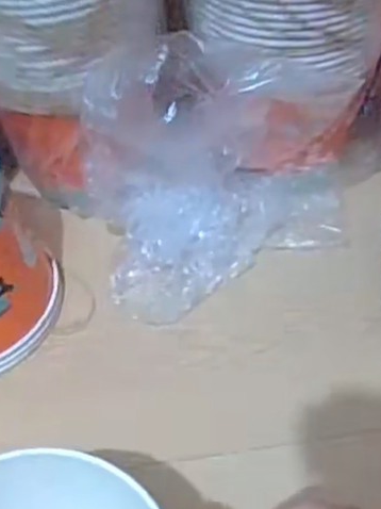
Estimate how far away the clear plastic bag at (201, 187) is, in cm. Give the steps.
Opposite edges: (177, 31), (175, 321)
Real size ≈ 24.2 cm
Size in the image = √((177 - 175)² + (321 - 31)²) = 290 px
Focal length ≈ 710 px
Depth = focal length · real size / size in the image = 710 · 24.2 / 290 = 59.2 cm
